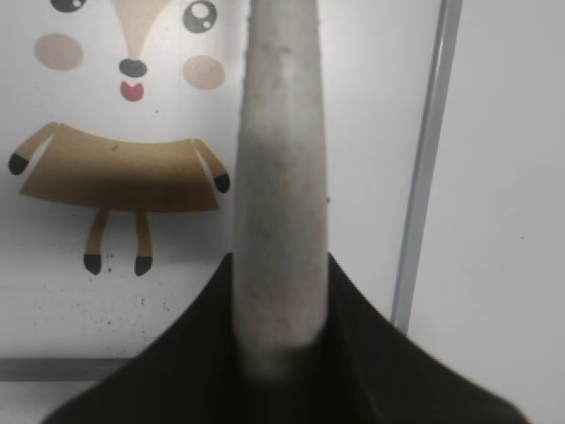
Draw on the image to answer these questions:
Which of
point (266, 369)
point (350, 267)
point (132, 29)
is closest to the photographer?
point (266, 369)

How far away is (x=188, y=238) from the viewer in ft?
0.50

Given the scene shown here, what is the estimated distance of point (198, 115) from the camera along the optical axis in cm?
14.5

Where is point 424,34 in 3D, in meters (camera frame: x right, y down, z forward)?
(0.049, -0.057, 0.153)

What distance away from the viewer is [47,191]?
0.14 m

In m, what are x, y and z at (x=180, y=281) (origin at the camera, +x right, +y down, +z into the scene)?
(-0.037, 0.030, 0.153)

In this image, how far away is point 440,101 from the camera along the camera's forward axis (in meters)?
0.16

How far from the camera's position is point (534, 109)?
6.63 inches

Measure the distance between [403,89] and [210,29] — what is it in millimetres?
70

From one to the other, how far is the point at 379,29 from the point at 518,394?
0.543 feet

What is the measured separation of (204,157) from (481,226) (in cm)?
11.2

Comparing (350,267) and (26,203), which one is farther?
(350,267)

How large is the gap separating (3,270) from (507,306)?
0.624 feet

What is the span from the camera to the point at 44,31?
13.3 centimetres

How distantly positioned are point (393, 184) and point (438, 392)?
10.5 cm

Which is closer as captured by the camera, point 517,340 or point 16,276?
point 16,276

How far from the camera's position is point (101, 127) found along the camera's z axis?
5.53 inches

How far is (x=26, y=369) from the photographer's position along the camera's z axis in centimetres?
15.1

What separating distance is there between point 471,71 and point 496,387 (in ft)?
0.44

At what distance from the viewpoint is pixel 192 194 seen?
0.15m

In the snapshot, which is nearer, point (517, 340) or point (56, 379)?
point (56, 379)

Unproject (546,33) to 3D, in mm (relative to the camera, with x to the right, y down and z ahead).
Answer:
(98, -61, 164)

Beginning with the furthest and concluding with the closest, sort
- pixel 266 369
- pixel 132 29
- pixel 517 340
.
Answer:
pixel 517 340 > pixel 132 29 > pixel 266 369
